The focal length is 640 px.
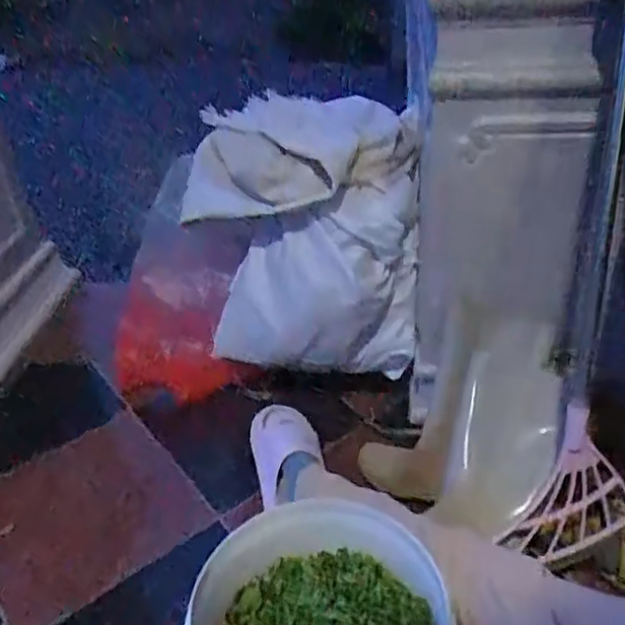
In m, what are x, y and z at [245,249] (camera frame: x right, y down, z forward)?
(-0.102, -0.096, 0.960)

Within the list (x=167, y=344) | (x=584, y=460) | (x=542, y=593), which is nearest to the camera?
(x=542, y=593)

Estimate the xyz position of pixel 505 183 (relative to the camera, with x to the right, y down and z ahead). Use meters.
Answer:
(0.245, -0.164, 0.806)

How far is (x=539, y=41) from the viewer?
675 mm

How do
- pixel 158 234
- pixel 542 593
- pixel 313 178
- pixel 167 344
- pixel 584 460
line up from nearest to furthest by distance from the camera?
pixel 542 593, pixel 584 460, pixel 313 178, pixel 158 234, pixel 167 344

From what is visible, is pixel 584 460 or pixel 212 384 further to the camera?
pixel 212 384

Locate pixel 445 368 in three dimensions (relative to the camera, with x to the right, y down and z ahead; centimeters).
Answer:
(21.8, 9.2, 104.0)

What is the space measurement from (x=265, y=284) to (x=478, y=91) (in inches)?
16.24

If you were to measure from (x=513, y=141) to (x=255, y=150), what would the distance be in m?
0.388

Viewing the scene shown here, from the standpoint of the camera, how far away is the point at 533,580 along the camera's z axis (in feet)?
1.814

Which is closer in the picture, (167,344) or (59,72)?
(59,72)

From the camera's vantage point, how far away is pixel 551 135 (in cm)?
72.7

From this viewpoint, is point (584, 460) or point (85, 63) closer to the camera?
point (584, 460)

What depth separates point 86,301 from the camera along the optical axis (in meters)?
1.074

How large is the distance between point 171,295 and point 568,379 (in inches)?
24.36

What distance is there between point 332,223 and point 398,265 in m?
0.120

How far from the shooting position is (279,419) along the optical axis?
969 millimetres

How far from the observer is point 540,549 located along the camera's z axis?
803mm

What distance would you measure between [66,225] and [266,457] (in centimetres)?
50.0

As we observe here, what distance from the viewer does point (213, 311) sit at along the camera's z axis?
104.2 centimetres

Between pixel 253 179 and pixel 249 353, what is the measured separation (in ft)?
0.932

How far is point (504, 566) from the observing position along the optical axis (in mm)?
573

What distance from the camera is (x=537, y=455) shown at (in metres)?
0.929
